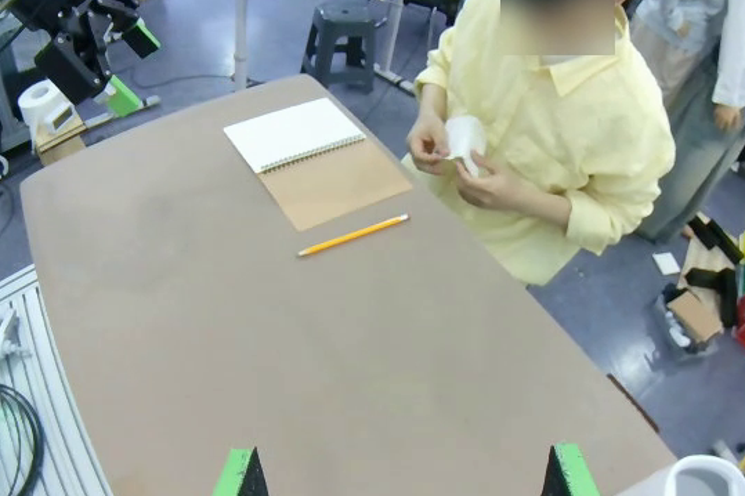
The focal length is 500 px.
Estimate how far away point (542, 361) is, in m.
0.647
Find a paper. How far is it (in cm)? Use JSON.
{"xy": [463, 141], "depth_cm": 81.8}
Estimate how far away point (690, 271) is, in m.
2.131
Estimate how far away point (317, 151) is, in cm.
78.8
